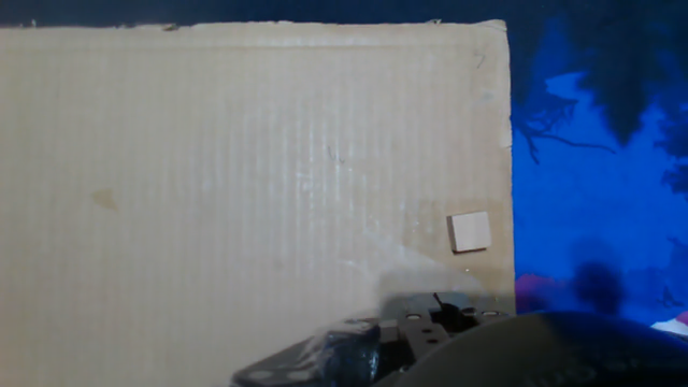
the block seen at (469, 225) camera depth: 263 mm
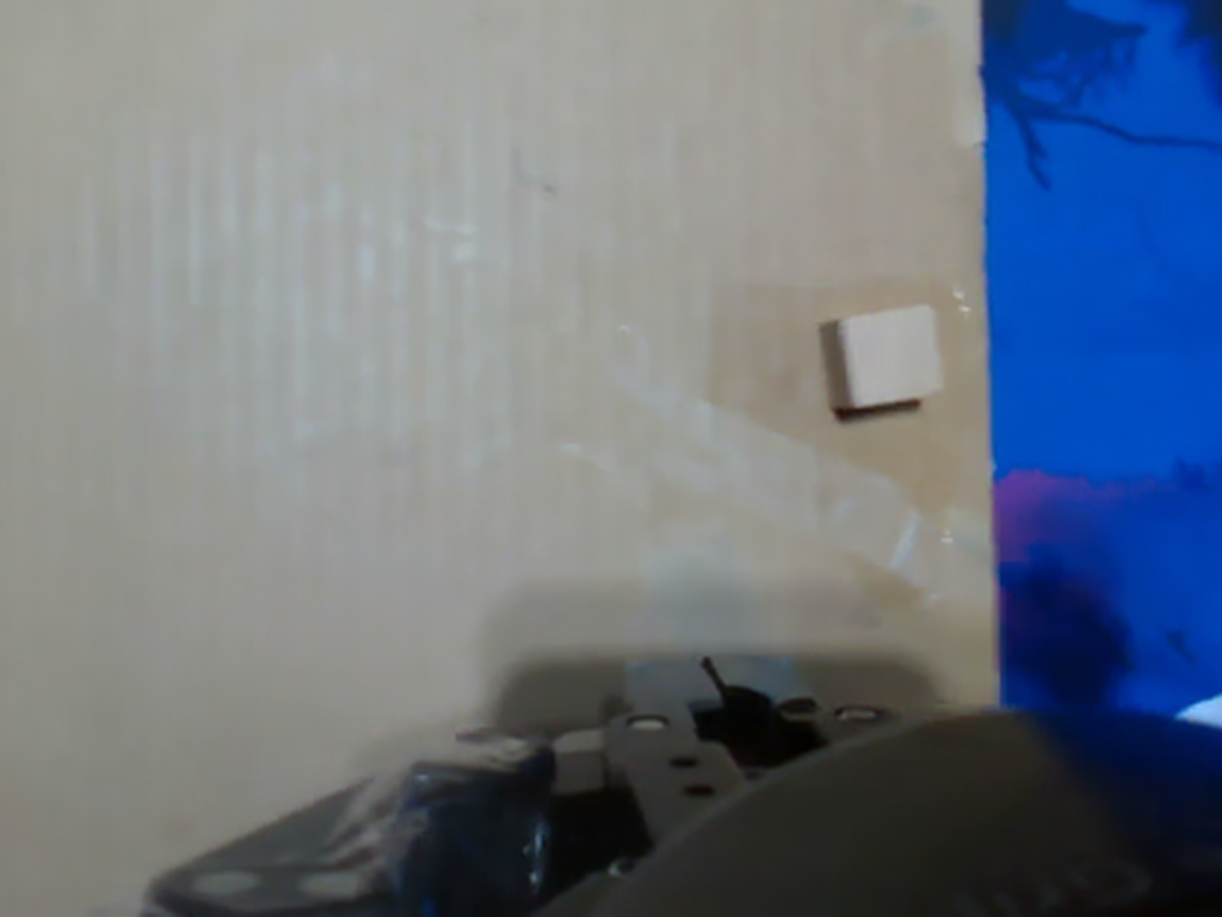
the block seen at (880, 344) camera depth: 284 mm
